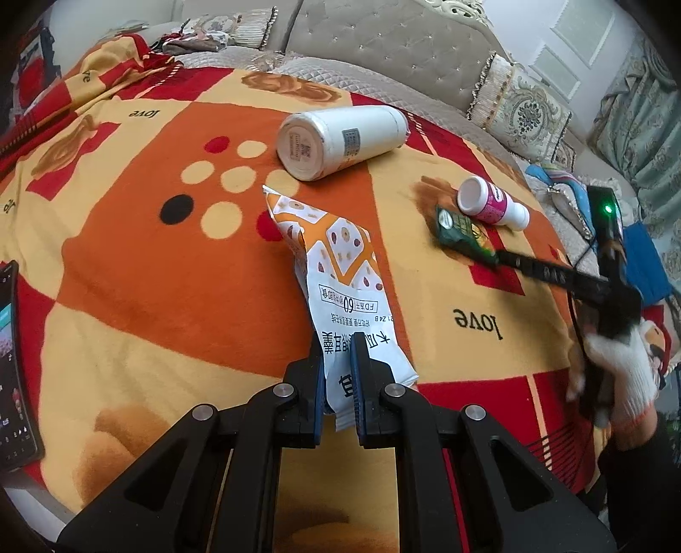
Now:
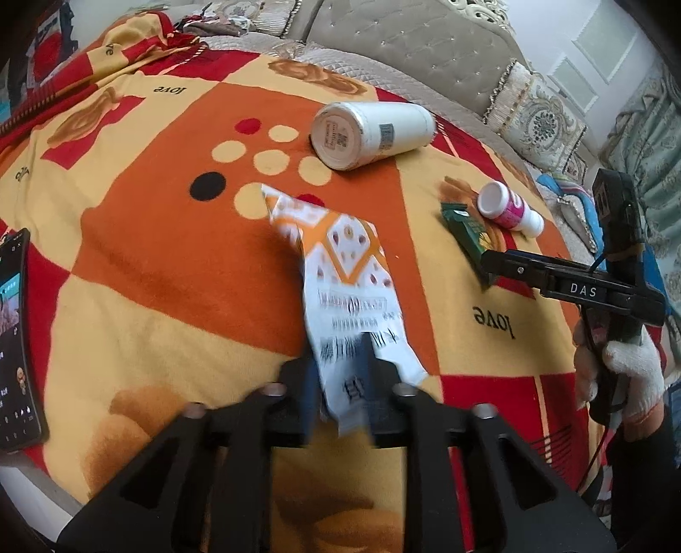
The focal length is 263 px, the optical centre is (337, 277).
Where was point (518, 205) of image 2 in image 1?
[500, 199]
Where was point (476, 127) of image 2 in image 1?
[460, 124]
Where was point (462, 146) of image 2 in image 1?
[442, 144]
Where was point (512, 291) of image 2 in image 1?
[498, 289]
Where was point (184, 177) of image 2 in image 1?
[155, 202]
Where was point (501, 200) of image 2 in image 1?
[480, 196]
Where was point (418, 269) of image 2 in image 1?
[391, 275]
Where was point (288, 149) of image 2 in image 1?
[256, 164]
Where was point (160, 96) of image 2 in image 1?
[134, 120]
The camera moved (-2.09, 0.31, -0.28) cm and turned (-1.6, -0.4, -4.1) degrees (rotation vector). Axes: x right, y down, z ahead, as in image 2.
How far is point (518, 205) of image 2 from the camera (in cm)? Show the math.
Match in image 1: (500, 199)
Lens distortion: too large to triangulate
Depth by eye ≈ 25.3 cm
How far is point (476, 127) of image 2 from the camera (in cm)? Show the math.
Match in image 1: (460, 124)
Lens distortion: too large to triangulate
Depth by eye ≈ 94.7 cm
